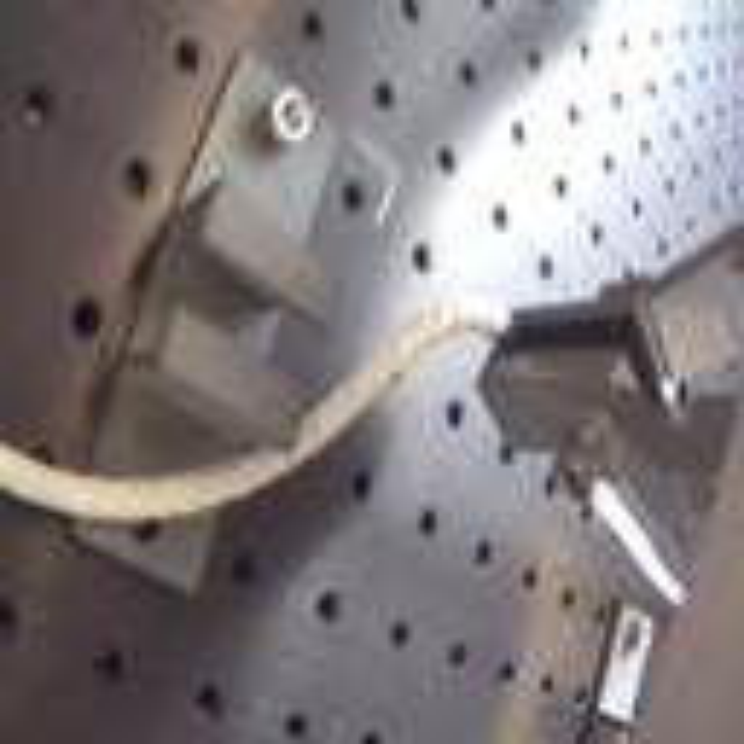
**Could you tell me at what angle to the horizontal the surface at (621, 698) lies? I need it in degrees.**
~2 degrees

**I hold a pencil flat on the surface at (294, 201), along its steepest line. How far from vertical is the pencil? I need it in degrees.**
~89 degrees

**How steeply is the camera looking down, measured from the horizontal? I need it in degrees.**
~54 degrees

